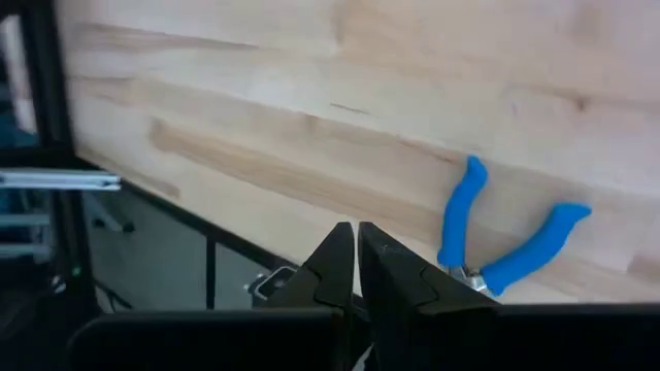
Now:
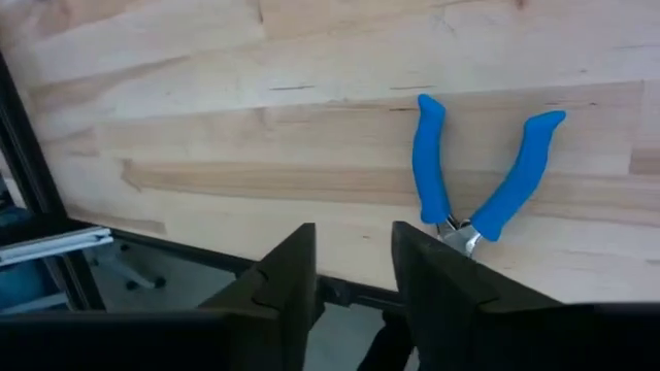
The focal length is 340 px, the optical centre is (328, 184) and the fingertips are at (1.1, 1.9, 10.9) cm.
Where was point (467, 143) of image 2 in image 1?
[496, 207]
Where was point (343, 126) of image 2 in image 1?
[389, 157]
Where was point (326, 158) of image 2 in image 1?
[363, 180]
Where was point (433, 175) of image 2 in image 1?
[461, 226]
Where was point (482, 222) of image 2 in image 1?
[490, 276]
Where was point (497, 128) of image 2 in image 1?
[527, 202]
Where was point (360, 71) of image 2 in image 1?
[420, 116]
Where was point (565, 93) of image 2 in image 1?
[595, 192]
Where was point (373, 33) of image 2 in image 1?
[443, 87]
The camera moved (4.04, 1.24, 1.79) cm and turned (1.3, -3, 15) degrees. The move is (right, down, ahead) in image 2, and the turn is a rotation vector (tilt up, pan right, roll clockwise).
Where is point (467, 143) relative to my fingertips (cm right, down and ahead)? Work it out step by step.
In image 1: (496, 207)
Lens distortion: small
With the camera's turn undone = (496, 207) rotated by (-1.3, 3, -15) degrees = (520, 168)
Parallax in x = 520 − 467 = 53 px
Pixels from centre = 520 − 328 = 192 px
Depth = (focal length × move right − pixels from centre × move ahead) / parallax = (340 × 4.04 − 192 × 1.79) / 53 = (1373.6 − 343.68) / 53 = 1029.92 / 53 = 19.4 cm
Right of the camera = (x − centre x) × depth / focal length = (467 − 328) × 19.4 / 340 = 7.9 cm
Down from the camera = (y − centre y) × depth / focal length = (143 − 184) × 19.4 / 340 = -2.3 cm
Offset = (right, down, depth) − fingertips = (7.9, -2.3, 19.4) − (1.1, 1.9, 10.9) = (6.8, -4.2, 8.5) cm
If I closed now, would that point be between the fingertips? no
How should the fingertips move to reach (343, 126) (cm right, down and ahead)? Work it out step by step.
In image 1: (389, 157)
Lens distortion: small
With the camera's turn undone = (389, 157) rotated by (-1.3, 3, -15) degrees = (399, 147)
Parallax in x = 399 − 343 = 56 px
Pixels from centre = 399 − 328 = 71 px
Depth = (focal length × move right − pixels from centre × move ahead) / parallax = (340 × 4.04 − 71 × 1.79) / 56 = (1373.6 − 127.09) / 56 = 1246.51 / 56 = 22.3 cm
Right of the camera = (x − centre x) × depth / focal length = (343 − 328) × 22.3 / 340 = 1.0 cm
Down from the camera = (y − centre y) × depth / focal length = (126 − 184) × 22.3 / 340 = -3.8 cm
Offset = (right, down, depth) − fingertips = (1.0, -3.8, 22.3) − (1.1, 1.9, 10.9) = (-0.1, -5.7, 11.4) cm
If I closed now, would that point be between the fingertips? no
